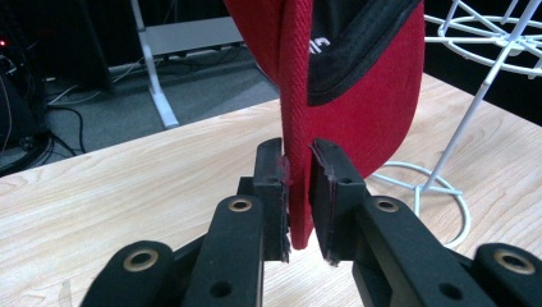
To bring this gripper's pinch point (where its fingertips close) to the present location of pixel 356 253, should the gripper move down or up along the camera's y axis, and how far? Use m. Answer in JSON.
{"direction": "down", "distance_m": 0.022}

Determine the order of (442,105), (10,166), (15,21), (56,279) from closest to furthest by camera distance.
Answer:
(56,279) → (442,105) → (10,166) → (15,21)

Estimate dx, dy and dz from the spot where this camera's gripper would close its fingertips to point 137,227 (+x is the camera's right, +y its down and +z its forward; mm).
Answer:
(-157, 73, 191)

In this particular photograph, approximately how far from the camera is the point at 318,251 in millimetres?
291

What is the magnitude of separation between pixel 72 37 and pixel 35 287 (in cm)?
139.5

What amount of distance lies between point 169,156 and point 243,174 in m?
0.112

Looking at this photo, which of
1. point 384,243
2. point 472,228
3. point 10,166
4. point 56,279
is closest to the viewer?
point 384,243

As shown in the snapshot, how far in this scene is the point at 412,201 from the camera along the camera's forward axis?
0.346m

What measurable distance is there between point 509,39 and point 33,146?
5.263ft

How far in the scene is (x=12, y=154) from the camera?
1.196 m

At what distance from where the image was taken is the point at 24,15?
4.335 feet

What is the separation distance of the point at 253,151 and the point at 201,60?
1.789 metres

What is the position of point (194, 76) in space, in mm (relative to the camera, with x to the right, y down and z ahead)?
(-503, -514, 1830)

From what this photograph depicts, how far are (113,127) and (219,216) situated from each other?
154.7 centimetres

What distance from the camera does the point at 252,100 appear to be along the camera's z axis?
162.8 cm

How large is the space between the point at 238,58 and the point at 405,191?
6.257 ft

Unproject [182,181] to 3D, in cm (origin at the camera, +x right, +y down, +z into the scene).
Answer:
(-11.5, 3.5, 35.8)

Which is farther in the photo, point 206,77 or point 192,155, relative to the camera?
point 206,77

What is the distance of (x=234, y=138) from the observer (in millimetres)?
427

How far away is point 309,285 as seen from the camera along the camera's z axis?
264mm

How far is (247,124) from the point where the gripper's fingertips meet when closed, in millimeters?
349

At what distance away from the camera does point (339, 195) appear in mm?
76

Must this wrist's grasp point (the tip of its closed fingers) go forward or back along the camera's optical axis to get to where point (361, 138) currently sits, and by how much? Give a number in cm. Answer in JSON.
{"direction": "forward", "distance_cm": 5.9}

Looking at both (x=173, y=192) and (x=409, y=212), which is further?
(x=173, y=192)

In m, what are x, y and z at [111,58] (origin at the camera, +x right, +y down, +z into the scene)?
(-1.021, -0.614, 1.767)

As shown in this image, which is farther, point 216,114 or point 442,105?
point 216,114

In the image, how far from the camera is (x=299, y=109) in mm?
87
